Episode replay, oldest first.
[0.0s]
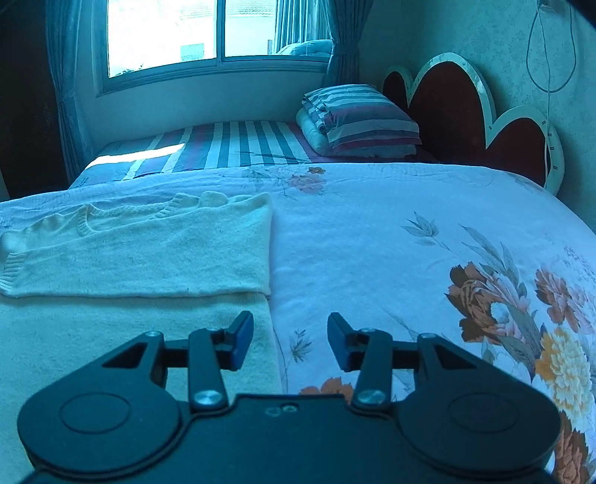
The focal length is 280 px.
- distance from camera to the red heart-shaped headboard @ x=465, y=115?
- 103.9 cm.
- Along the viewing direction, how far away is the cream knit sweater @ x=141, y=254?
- 28.6 cm.
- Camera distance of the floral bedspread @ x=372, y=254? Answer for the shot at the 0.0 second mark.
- 30.4 cm.
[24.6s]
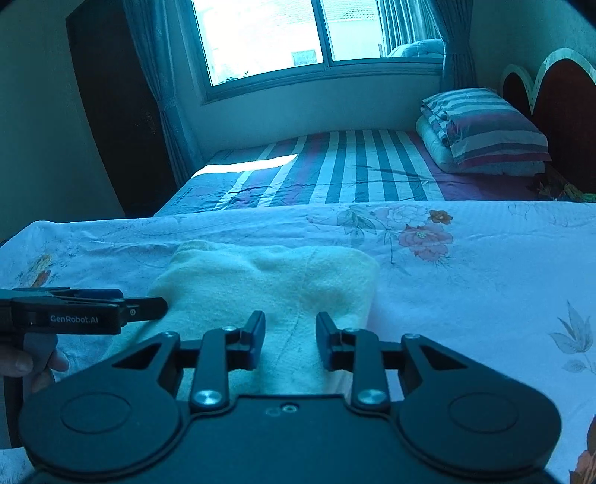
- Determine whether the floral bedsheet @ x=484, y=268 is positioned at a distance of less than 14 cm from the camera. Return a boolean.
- False
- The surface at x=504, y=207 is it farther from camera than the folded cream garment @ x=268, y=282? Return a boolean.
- True
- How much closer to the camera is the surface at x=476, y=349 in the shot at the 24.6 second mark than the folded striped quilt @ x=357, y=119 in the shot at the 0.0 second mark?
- 101.7 cm.
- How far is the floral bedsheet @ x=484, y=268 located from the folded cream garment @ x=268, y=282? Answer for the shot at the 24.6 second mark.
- 20.3 cm.
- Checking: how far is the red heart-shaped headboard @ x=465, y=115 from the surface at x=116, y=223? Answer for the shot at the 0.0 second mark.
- 144.5 cm.
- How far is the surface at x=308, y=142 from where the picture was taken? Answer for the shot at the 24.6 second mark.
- 163.9 cm.
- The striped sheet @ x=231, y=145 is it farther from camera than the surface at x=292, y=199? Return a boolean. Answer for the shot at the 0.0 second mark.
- True
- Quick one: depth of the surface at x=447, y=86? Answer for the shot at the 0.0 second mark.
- 109.0 cm.
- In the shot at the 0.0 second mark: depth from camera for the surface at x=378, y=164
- 50.8 cm.
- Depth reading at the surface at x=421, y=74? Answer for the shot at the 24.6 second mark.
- 132.9 cm.
